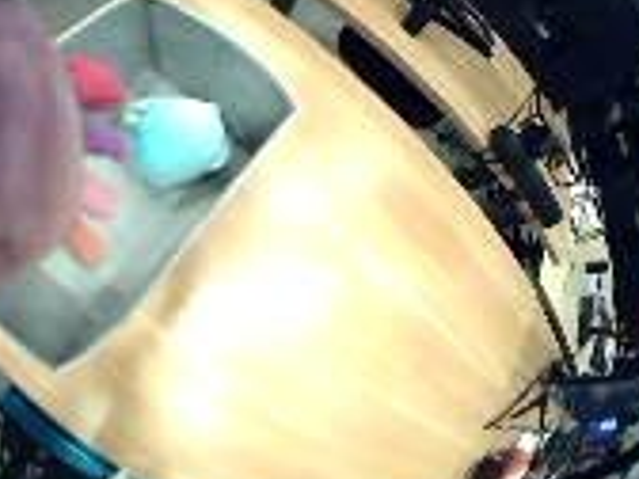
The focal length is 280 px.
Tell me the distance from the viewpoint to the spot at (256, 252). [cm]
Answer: Approximately 40cm
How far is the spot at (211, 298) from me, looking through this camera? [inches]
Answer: Approximately 15in
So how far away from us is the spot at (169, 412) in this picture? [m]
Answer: Approximately 0.34m
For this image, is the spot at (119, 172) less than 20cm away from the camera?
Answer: No
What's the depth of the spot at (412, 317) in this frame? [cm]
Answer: Approximately 53cm
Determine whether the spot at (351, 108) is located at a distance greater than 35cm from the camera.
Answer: Yes
